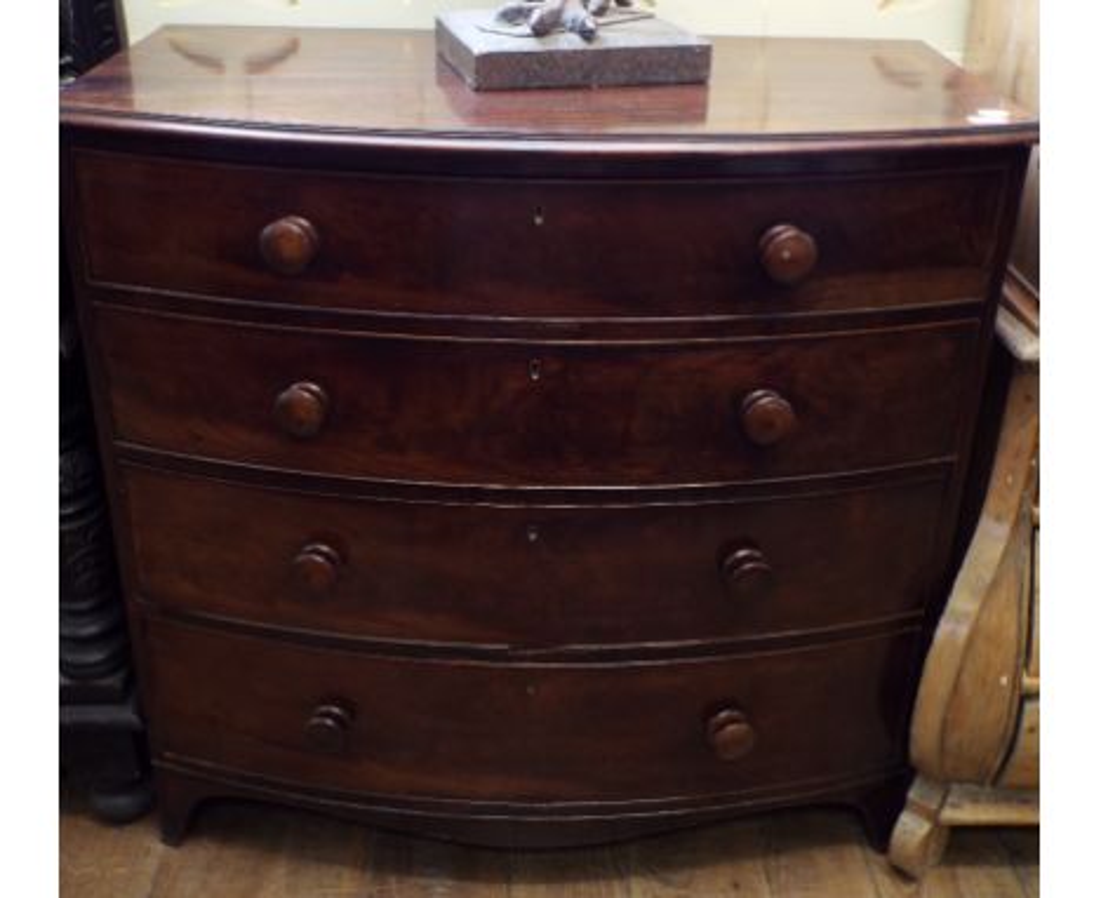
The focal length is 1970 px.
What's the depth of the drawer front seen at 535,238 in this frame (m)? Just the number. 2.06
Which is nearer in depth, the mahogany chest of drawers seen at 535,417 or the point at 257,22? mahogany chest of drawers seen at 535,417
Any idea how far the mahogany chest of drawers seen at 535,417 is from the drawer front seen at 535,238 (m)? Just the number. 0.21
